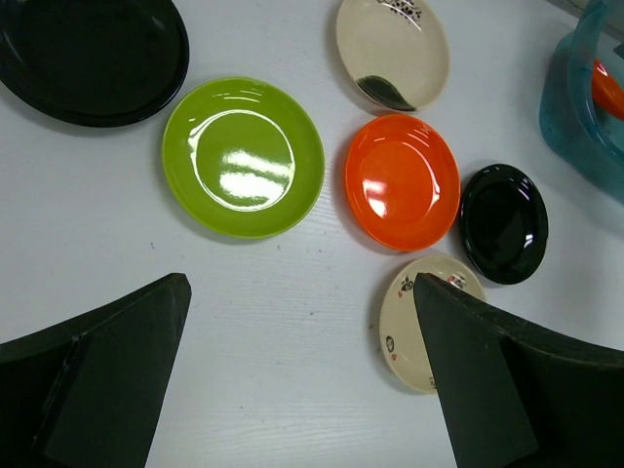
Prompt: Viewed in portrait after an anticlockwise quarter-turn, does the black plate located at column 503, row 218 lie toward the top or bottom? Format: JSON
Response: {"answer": "top"}

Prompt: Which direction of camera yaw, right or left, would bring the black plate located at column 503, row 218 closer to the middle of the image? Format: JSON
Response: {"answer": "right"}

